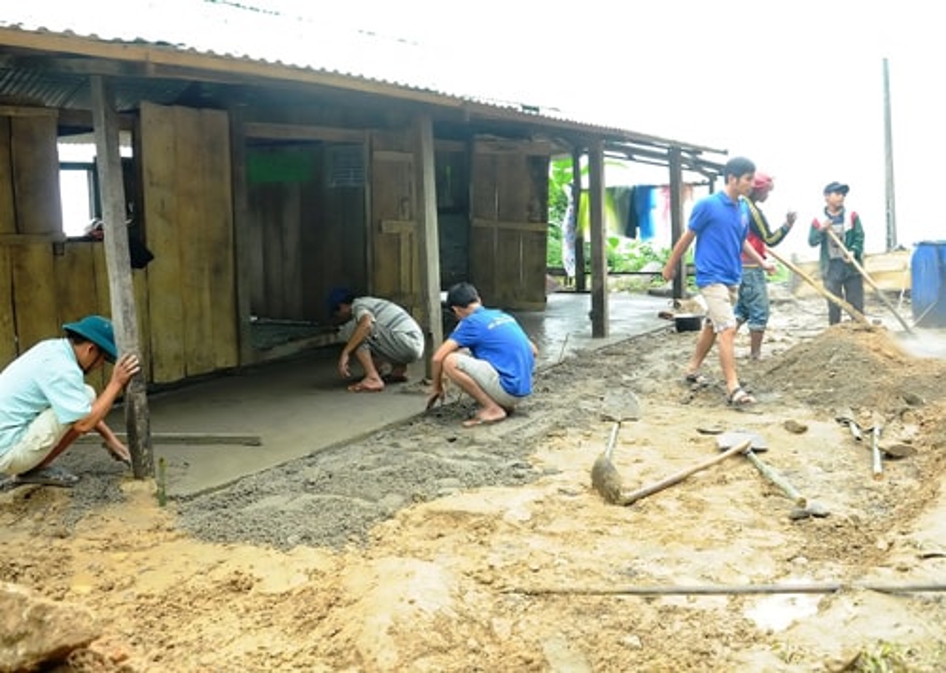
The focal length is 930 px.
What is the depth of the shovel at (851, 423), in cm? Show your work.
Edges: (840, 409), (859, 442)
True size: about 28.1 cm
Apparent size = sqrt((859 - 840)^2 + (442 - 409)^2) = 38 px
Depth = focal length * true size / apparent size = 930 * 28.1 / 38 = 687.7 cm
